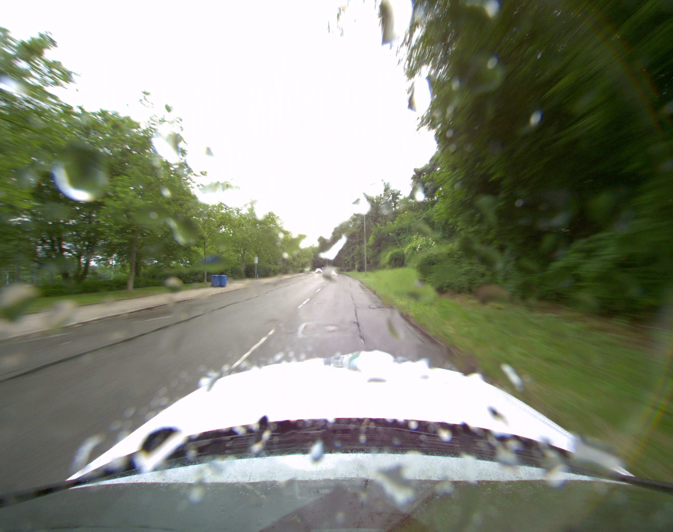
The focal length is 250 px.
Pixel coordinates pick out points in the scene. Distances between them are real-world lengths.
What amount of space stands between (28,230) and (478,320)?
2283 cm

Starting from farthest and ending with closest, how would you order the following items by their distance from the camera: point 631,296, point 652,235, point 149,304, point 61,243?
point 61,243 → point 149,304 → point 631,296 → point 652,235

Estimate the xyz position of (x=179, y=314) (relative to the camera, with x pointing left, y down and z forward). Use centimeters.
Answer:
(609, 186, 950)

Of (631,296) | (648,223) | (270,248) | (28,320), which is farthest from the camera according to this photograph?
(270,248)

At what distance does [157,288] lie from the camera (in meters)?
19.6

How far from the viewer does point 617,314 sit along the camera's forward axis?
4.33 metres

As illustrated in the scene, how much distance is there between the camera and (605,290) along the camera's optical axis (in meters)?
4.42

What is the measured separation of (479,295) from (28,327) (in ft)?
45.3

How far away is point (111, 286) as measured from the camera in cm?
1783

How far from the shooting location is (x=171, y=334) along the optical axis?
6244 mm

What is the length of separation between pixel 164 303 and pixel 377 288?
11220 millimetres

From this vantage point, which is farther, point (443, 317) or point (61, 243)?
point (61, 243)

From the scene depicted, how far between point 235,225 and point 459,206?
75.1 feet

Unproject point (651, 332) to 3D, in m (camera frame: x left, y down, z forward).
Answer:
(-4.43, 0.96, 3.59)

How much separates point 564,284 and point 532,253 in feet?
5.83

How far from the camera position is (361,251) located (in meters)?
48.8

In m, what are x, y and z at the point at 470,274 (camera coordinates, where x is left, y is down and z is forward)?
(-4.54, 0.37, 8.85)

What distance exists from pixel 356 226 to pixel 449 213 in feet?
185

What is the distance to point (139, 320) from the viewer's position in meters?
8.48

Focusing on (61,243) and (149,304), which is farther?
(61,243)

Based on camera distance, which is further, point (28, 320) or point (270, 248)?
point (270, 248)

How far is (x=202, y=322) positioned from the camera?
7.63 meters

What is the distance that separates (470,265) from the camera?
9.58 metres
